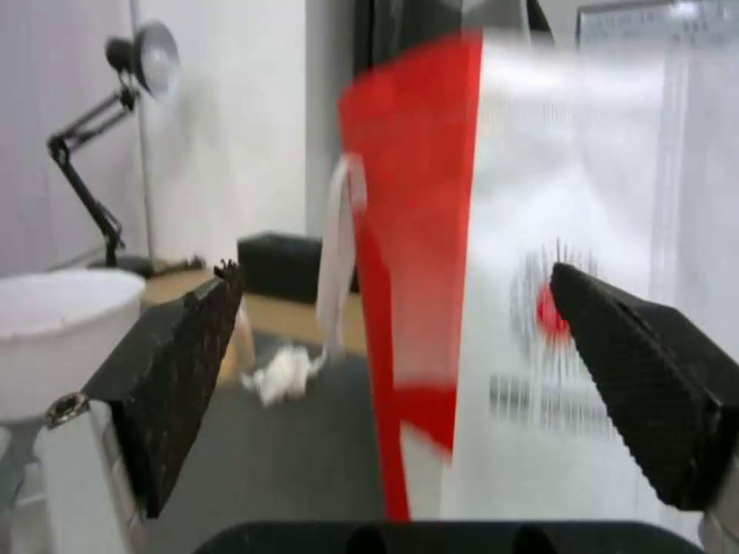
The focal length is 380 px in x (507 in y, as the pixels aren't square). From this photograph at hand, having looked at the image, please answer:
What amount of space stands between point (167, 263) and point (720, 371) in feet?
3.84

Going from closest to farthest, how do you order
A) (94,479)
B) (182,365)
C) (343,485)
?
(94,479) < (182,365) < (343,485)

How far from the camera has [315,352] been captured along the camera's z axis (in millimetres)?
615

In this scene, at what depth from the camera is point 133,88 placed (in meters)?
0.86

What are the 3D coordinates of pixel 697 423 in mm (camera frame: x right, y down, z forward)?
(62, 21, 71)

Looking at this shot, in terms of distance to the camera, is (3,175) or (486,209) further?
(3,175)

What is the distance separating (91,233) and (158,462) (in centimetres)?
135.1

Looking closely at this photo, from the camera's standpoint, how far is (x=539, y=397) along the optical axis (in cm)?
17.8

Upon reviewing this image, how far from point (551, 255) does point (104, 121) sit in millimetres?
1141

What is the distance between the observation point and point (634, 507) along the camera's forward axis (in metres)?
0.17

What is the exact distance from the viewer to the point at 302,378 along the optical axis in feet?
1.72

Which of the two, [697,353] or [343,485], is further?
[343,485]

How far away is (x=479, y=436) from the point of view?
0.615 feet

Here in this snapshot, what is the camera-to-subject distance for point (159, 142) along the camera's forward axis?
3.443 feet

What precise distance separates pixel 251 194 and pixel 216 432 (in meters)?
0.63

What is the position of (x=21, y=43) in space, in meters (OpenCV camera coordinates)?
(-0.982, -0.492, 1.041)

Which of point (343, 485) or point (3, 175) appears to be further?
point (3, 175)

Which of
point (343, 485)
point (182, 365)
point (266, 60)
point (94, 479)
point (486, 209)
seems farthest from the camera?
point (266, 60)

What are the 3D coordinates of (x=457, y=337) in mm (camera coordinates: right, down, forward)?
(43, 23, 188)

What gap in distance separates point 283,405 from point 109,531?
0.46 m

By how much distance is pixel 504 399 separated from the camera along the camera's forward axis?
0.18 m

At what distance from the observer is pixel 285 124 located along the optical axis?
0.91 meters

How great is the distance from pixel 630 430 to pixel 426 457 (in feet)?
0.42
